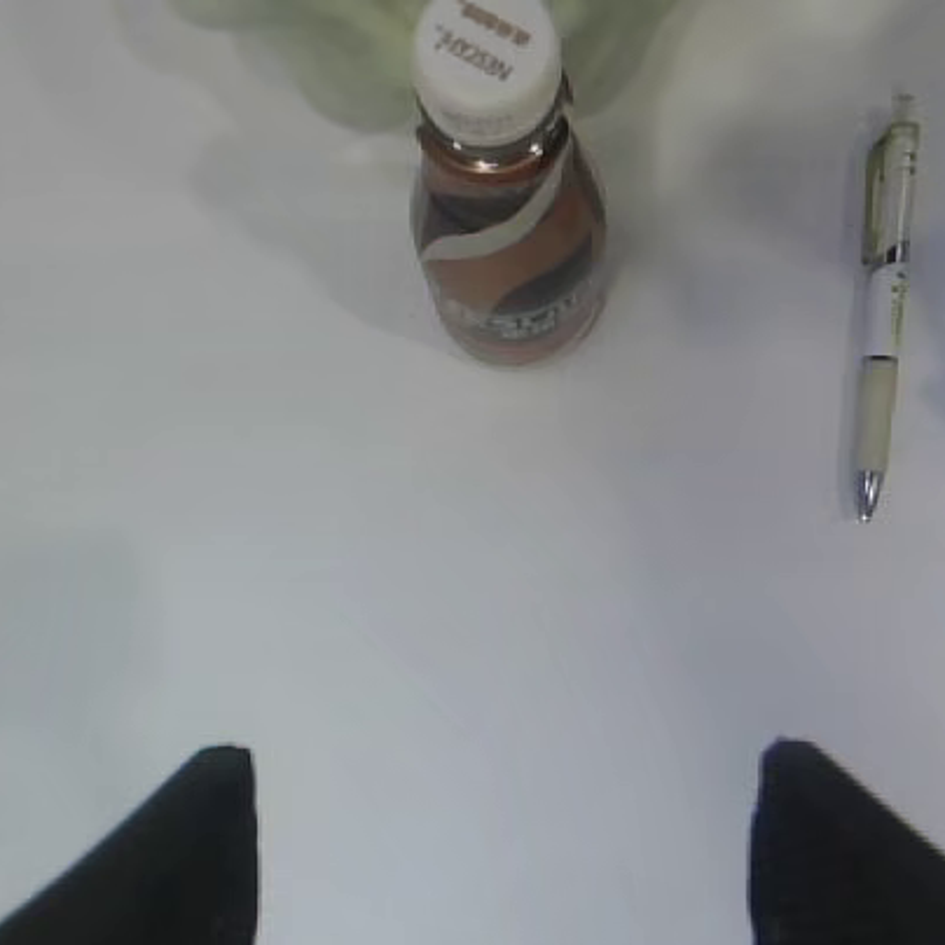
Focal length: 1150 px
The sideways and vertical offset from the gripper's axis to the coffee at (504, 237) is 2 mm to the right and 35 mm up.
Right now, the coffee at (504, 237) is 208 mm from the gripper tips.
